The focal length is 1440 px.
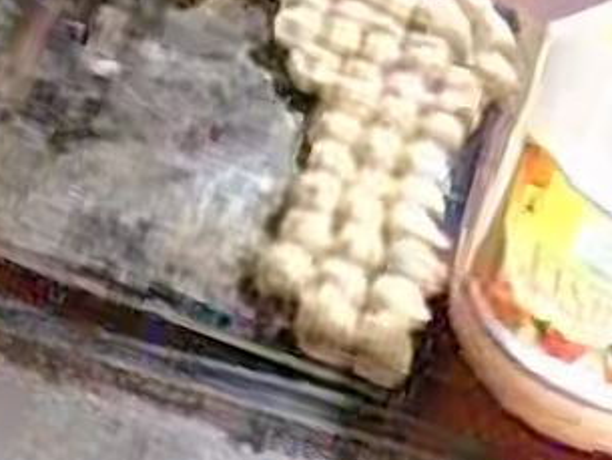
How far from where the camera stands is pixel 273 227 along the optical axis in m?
0.76

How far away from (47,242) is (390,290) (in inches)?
7.16

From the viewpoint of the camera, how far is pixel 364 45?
2.844ft

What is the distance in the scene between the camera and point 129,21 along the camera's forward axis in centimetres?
87.8

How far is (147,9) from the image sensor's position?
2.905ft

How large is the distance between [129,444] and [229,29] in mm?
345

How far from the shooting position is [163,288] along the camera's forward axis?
739 mm

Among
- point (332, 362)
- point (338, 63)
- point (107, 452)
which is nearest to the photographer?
point (107, 452)

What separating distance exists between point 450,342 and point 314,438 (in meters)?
0.10

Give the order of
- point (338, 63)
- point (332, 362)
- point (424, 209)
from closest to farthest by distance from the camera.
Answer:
point (332, 362)
point (424, 209)
point (338, 63)

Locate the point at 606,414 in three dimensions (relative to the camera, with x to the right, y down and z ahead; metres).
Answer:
(0.135, 0.083, 0.679)

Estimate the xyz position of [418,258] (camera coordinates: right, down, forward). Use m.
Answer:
(0.057, 0.014, 0.748)

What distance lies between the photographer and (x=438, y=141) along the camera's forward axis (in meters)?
0.81

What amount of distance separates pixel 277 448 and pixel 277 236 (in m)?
0.15

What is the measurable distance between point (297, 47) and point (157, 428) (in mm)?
322

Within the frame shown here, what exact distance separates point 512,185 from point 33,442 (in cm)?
24.0

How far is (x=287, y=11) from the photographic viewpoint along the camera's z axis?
0.89 m

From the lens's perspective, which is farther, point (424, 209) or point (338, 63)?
point (338, 63)

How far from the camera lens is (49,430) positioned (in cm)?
61.0

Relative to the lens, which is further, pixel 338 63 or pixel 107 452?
pixel 338 63

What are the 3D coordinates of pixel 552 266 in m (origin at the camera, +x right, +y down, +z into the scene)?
(0.107, 0.015, 0.648)

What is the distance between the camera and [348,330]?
71.7 cm
